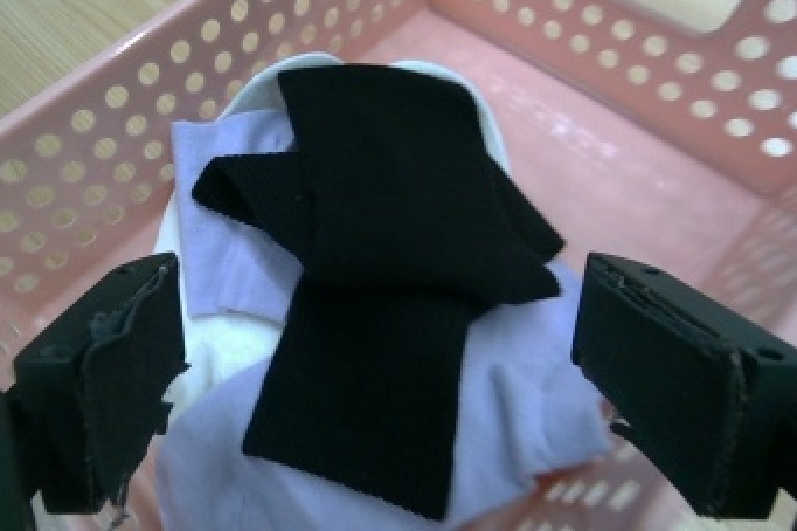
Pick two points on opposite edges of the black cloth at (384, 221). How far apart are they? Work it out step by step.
Physical size ≈ 16.9 cm
Edge pixels: (265, 456), (454, 85)
Size in pixels = √((454 − 265)² + (456 − 85)²) = 416 px
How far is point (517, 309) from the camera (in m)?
0.191
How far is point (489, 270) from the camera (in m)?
0.173
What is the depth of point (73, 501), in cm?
6.6
